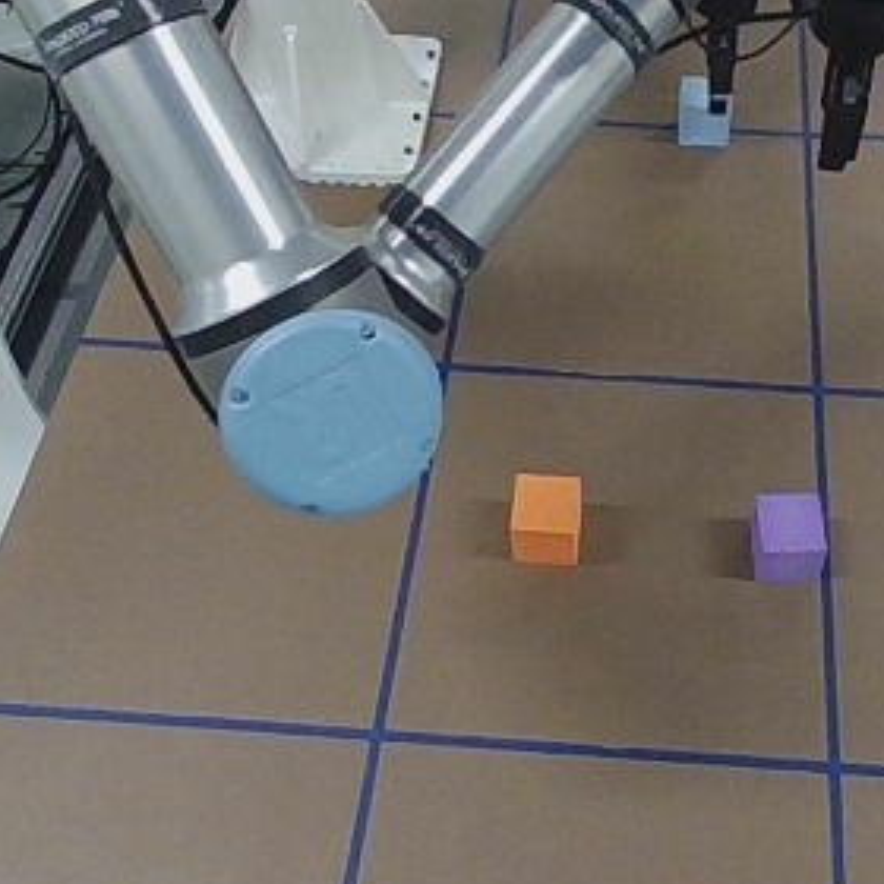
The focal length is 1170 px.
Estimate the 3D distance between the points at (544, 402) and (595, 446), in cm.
7.6
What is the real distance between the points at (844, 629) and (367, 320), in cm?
63.2
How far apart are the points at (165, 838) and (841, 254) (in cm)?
91.6
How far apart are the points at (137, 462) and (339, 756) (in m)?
0.386
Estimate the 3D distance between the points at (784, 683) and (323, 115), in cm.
86.8
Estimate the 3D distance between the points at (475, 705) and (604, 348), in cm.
41.7
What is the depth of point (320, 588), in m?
1.098
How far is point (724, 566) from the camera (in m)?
1.111
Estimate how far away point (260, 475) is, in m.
0.613
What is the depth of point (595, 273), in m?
1.326
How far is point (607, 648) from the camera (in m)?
1.063
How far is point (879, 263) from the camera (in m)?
1.336
